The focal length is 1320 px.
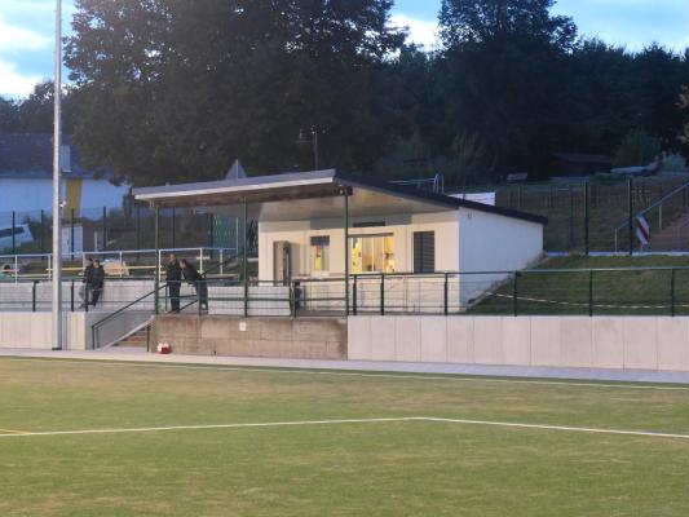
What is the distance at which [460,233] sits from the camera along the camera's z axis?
37.0 m

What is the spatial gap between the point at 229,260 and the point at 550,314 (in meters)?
17.4

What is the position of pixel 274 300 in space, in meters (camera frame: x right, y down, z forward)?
(-1.90, 1.15, 35.89)

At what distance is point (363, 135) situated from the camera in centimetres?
5932

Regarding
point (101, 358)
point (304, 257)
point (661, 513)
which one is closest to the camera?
point (661, 513)

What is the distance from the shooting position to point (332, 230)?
40249 mm

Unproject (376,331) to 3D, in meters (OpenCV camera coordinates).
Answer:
(0.80, 1.81, 32.66)

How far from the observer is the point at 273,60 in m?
56.3

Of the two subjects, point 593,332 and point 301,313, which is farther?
point 301,313

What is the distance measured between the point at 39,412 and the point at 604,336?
13696 millimetres

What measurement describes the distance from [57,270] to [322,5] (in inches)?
1012

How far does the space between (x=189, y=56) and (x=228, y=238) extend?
32.5ft

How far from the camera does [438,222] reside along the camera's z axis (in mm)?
37518

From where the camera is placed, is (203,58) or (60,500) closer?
(60,500)

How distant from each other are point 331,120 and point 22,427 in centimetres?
4246

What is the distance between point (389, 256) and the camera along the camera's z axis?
38853 millimetres

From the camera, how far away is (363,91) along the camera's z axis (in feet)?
194

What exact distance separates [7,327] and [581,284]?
18.7 metres

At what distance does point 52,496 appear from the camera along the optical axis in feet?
33.9

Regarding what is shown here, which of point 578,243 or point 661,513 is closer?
point 661,513

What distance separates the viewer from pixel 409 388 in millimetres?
22945

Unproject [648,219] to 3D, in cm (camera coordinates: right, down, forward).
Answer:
(1039, -135, 4510)

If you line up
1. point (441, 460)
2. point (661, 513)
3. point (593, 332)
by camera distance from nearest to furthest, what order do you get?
1. point (661, 513)
2. point (441, 460)
3. point (593, 332)
